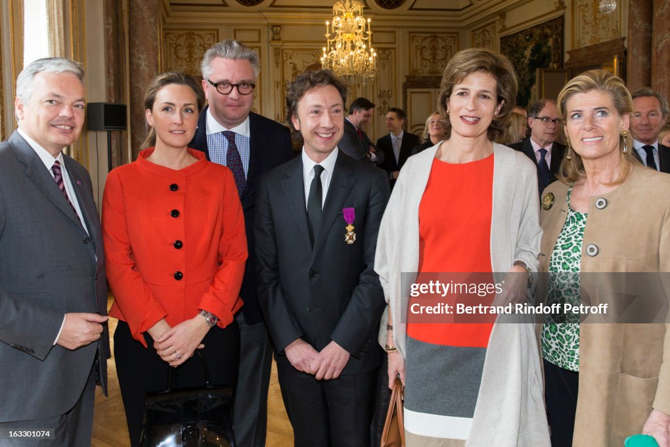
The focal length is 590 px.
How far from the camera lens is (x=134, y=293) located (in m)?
2.11

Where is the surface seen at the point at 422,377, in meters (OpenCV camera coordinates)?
(0.30, 0.53, 2.02)

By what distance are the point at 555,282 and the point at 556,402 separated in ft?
1.34

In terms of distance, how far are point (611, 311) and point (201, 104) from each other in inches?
66.0

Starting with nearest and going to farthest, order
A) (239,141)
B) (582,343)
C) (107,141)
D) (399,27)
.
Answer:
(582,343)
(239,141)
(107,141)
(399,27)

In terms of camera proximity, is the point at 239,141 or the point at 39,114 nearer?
the point at 39,114

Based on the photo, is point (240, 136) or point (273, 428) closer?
point (240, 136)

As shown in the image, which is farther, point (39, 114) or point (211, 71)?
point (211, 71)

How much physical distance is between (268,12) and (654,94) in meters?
9.76

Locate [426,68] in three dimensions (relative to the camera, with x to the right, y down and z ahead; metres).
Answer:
(2.10, -3.56, 13.58)

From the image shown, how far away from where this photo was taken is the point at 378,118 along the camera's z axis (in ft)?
44.1

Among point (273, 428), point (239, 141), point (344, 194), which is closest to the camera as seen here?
point (344, 194)

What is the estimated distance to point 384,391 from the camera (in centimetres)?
261

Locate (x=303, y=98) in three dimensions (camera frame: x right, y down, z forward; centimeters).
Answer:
(-12, -49, 231)

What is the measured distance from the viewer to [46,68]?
1.95 m

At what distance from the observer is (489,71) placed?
80.0 inches

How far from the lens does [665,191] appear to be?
1.82m

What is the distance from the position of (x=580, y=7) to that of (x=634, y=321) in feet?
31.3

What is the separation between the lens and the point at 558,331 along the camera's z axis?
6.54 ft

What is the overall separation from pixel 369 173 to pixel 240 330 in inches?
36.9

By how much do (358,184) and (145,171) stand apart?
81cm

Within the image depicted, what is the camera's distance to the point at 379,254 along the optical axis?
2190 mm

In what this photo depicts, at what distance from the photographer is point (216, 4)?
12732 millimetres
